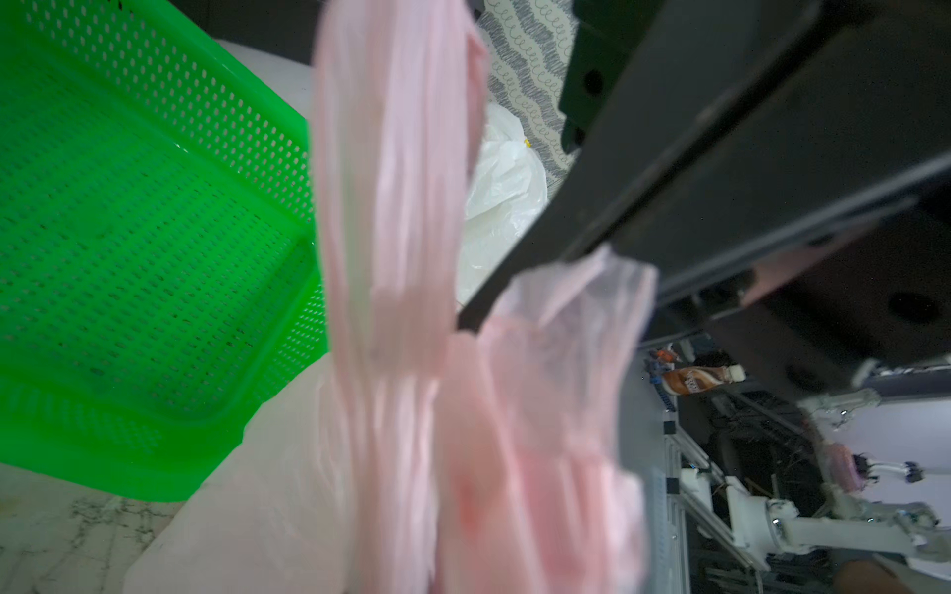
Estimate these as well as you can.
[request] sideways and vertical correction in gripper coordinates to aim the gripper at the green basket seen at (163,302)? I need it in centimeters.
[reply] 24.6 cm to the left, 4.2 cm down
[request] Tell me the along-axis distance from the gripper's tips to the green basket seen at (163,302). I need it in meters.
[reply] 0.173 m
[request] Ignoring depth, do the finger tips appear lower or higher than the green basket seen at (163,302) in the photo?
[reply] lower
